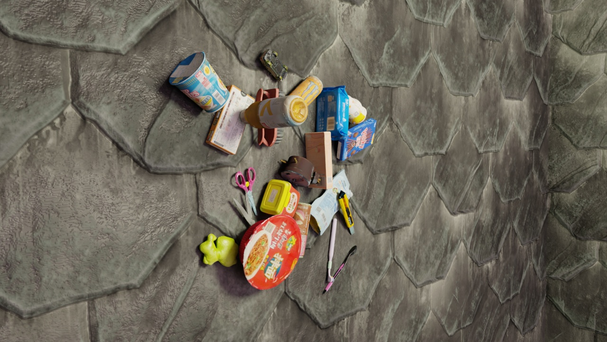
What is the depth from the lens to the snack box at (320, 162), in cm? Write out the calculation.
Edges: (318, 132), (320, 188)
Physical size across the view ≈ 15.8 cm
Size in the image = sqrt((320 - 318)^2 + (188 - 132)^2) = 56 px
Focal length ≈ 440 px
Distance from the camera = focal length * physical size / size in the image = 440 * 15.8 / 56 = 124.1 cm
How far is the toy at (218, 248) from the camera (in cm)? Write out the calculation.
Edges: (199, 248), (238, 249)
Physical size across the view ≈ 9.5 cm
Size in the image = sqrt((238 - 199)^2 + (249 - 248)^2) = 39 px
Distance from the camera = focal length * physical size / size in the image = 440 * 9.5 / 39 = 107.2 cm
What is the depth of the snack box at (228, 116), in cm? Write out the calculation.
Edges: (240, 89), (218, 149)
Physical size across the view ≈ 15.4 cm
Size in the image = sqrt((240 - 218)^2 + (149 - 89)^2) = 64 px
Distance from the camera = focal length * physical size / size in the image = 440 * 15.4 / 64 = 105.9 cm
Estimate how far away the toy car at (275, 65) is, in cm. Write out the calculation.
Edges: (263, 51), (285, 76)
Physical size across the view ≈ 8.7 cm
Size in the image = sqrt((285 - 263)^2 + (76 - 51)^2) = 33 px
Distance from the camera = focal length * physical size / size in the image = 440 * 8.7 / 33 = 116.0 cm
